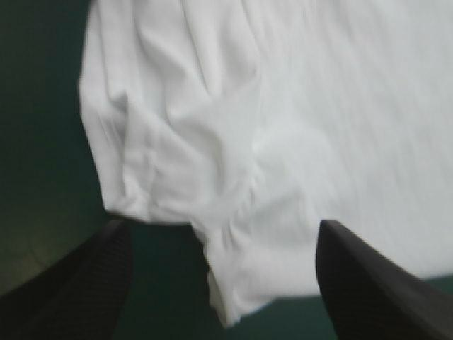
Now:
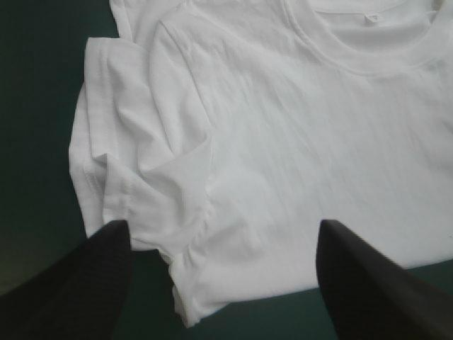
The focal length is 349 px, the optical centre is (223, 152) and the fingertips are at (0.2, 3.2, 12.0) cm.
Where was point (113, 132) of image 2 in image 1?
[134, 64]
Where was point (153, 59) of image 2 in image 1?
out of view
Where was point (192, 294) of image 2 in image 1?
[233, 284]
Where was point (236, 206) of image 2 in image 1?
[289, 172]
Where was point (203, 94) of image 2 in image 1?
[252, 12]
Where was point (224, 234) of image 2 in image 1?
[274, 207]
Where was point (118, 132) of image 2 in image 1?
[141, 65]
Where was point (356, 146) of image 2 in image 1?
[449, 96]
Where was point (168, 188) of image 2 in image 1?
[205, 142]
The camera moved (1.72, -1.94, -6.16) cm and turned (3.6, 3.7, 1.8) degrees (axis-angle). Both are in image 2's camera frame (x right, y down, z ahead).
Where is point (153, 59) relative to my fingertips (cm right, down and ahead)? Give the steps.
In image 1: out of view, so can't triangulate
Estimated depth ≈ 27.9 cm
Right of the camera = (x - centre x) × depth / focal length = (153 - 223) × 27.9 / 349 = -5.6 cm
Down from the camera = (y - centre y) × depth / focal length = (59 - 152) × 27.9 / 349 = -7.4 cm
Offset = (right, down, depth) - fingertips = (-5.6, -7.4, 27.9) - (0.2, 3.2, 12.0) = (-5.8, -10.6, 15.9) cm
Would closing now pinch that exact spot? no
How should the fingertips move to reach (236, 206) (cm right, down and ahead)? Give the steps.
In image 1: (289, 172)
Lens distortion: small
With the camera's turn undone = (289, 172) rotated by (-3.6, -3.7, -1.8) degrees = (267, 192)
Disparity in x = 267 - 236 = 31 px
Pixels from centre = 267 - 223 = 44 px
Depth = (focal length × move right - pixels from centre × move ahead) / disparity = (349 × 1.72 - 44 × (-6.16)) / 31 = (600.28 - (-271.04)) / 31 = 871.32 / 31 = 28.1 cm
Right of the camera = (x - centre x) × depth / focal length = (236 - 223) × 28.1 / 349 = 1.0 cm
Down from the camera = (y - centre y) × depth / focal length = (206 - 152) × 28.1 / 349 = 4.3 cm
Offset = (right, down, depth) - fingertips = (1.0, 4.3, 28.1) - (0.2, 3.2, 12.0) = (0.8, 1.1, 16.1) cm
Would closing now pinch that exact spot? no
